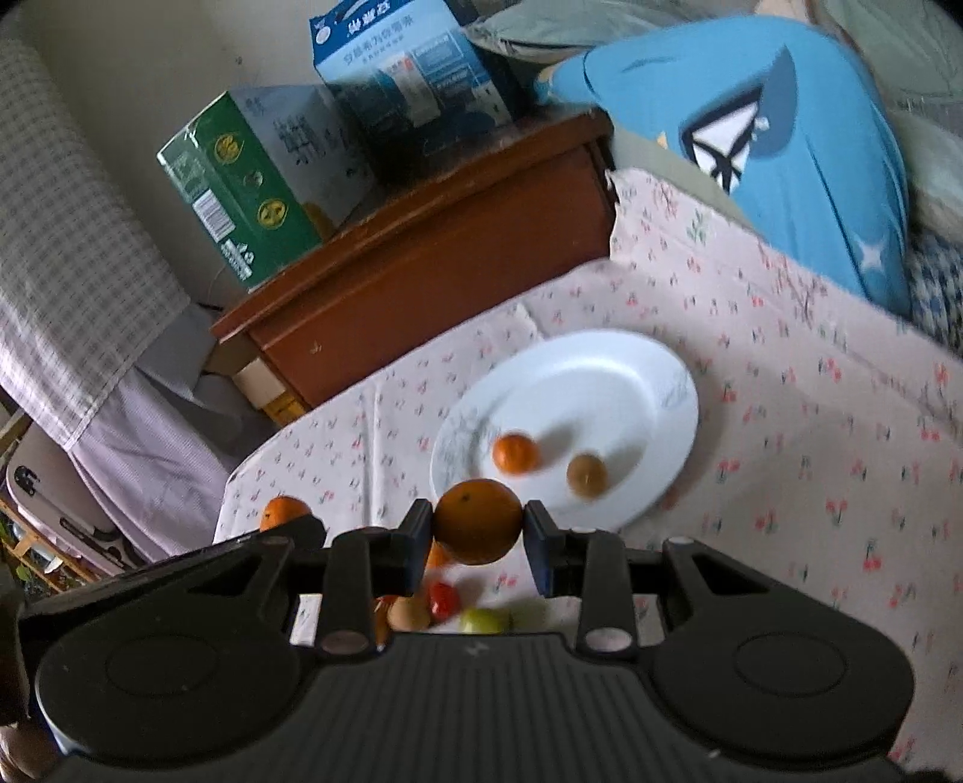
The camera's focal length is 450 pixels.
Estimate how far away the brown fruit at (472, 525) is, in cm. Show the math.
Actual span ≈ 2.7 cm
Edges: (445, 550), (511, 491)
Span in the image = √((511 − 445)² + (550 − 491)²) = 89 px
Distance from the camera = focal length × actual span / span in the image = 450 × 2.7 / 89 = 13.7 cm
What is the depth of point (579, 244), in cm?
46.1
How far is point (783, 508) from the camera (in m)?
0.20
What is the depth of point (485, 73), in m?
0.47
